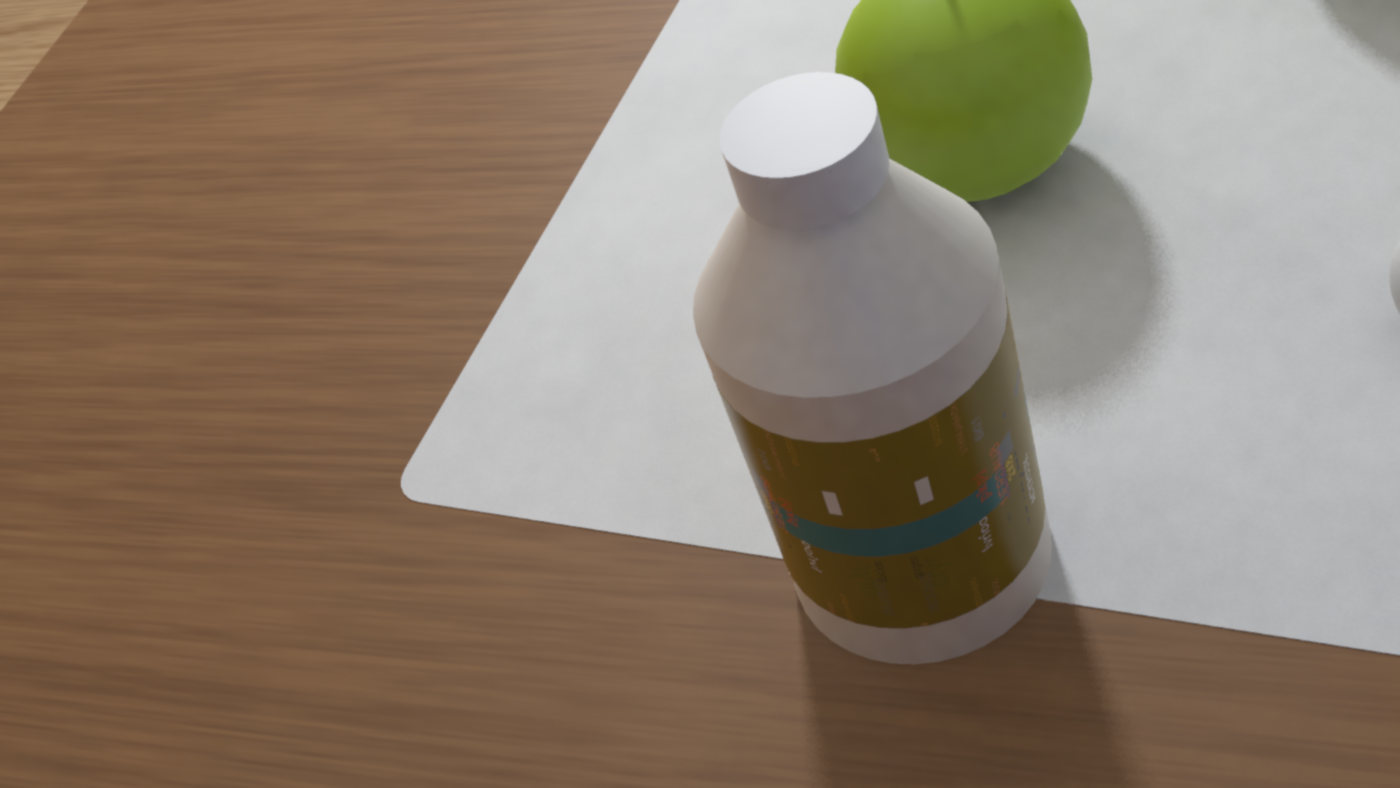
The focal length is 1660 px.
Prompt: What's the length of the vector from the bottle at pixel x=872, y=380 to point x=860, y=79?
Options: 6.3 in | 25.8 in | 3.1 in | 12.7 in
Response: 6.3 in

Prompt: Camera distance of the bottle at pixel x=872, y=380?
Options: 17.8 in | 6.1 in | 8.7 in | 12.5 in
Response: 12.5 in

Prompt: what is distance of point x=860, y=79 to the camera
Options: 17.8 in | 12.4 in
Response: 17.8 in

